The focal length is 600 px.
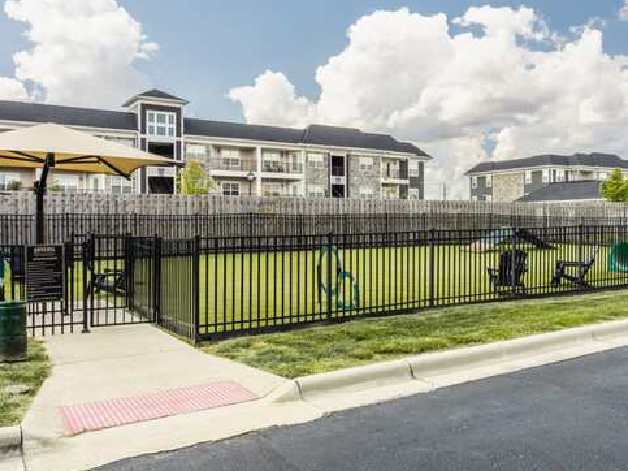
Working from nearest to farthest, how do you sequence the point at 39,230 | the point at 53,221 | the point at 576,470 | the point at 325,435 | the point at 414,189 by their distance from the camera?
the point at 576,470
the point at 325,435
the point at 39,230
the point at 53,221
the point at 414,189

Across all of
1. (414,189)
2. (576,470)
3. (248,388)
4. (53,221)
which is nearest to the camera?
(576,470)

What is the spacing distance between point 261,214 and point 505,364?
792 inches

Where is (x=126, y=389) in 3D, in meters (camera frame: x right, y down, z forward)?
(-1.84, 1.52, 6.01)

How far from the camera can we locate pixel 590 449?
4.40m

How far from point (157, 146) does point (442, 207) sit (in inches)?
1080

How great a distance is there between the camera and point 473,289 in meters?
12.3

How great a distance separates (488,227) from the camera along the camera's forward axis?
3255 cm

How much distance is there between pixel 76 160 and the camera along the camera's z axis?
11.8m

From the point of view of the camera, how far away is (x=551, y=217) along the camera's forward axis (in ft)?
115

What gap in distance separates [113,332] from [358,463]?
5.60 meters

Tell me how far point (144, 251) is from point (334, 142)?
2011 inches

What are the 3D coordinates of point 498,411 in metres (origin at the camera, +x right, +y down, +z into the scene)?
(1.66, 1.59, 5.34)

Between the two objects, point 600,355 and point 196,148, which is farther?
point 196,148

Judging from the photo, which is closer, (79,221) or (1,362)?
(1,362)

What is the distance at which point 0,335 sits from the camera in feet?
23.0

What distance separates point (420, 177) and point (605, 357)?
5999cm

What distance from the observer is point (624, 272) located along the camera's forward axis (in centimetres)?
1493

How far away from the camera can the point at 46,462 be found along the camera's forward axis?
4.46 m

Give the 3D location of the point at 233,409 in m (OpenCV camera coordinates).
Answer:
(-0.72, 1.57, 5.47)

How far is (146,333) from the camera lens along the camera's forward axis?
8.69 meters

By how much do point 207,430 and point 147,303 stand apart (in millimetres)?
5316

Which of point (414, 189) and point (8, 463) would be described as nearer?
point (8, 463)
